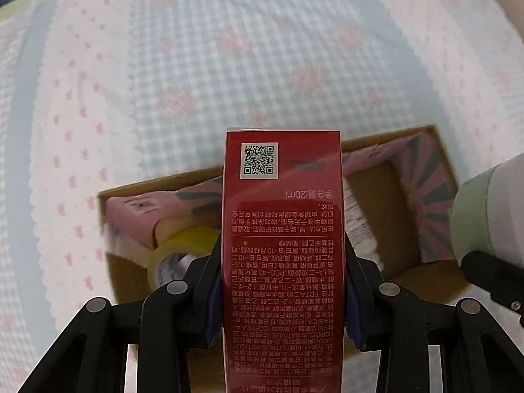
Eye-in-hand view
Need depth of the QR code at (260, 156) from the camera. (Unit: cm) 9.8 centimeters
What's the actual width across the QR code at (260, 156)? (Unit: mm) 13 millimeters
